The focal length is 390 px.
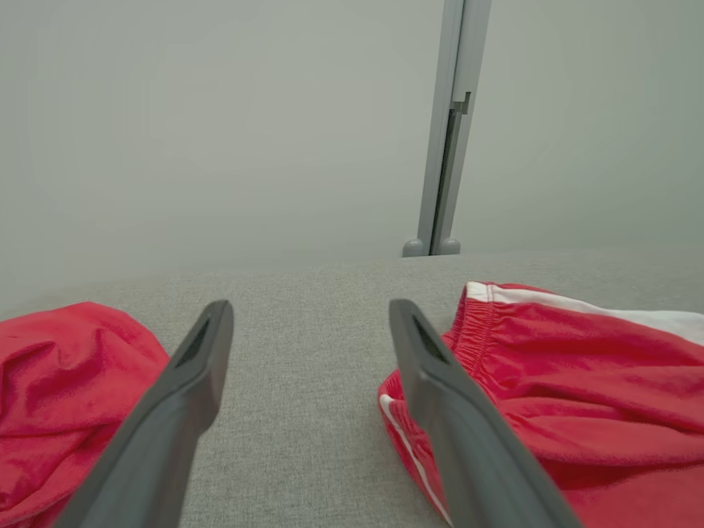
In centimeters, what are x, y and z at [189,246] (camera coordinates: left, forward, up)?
(30.8, 72.6, 3.3)

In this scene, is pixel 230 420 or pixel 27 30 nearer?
pixel 230 420

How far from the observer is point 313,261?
0.77 m

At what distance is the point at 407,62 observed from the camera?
64.1cm

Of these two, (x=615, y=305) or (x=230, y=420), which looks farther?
(x=615, y=305)

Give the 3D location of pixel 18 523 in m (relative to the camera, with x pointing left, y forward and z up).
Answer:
(0.155, 0.159, -0.121)

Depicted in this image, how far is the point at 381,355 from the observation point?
0.942 ft

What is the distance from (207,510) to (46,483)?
8.1cm

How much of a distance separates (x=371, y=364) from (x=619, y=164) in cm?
74.1

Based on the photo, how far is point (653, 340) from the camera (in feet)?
0.77

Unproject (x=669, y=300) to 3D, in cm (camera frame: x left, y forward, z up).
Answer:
(-28.2, 36.3, -3.3)

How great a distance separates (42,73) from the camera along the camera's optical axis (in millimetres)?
556

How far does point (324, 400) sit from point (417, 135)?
56.0 centimetres

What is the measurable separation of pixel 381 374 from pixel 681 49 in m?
0.80

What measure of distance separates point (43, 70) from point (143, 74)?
5.80 inches

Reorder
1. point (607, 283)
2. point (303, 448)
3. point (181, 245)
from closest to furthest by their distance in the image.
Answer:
point (303, 448) < point (607, 283) < point (181, 245)

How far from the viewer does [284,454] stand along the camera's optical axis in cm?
21.3

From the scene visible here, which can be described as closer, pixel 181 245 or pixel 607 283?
pixel 607 283

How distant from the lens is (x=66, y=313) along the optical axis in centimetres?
26.1

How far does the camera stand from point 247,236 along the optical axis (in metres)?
0.73

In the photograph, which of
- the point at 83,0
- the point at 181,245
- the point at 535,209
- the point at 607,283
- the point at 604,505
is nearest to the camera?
the point at 604,505

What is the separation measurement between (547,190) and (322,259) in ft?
1.47

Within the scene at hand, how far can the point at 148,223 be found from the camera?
2.270ft
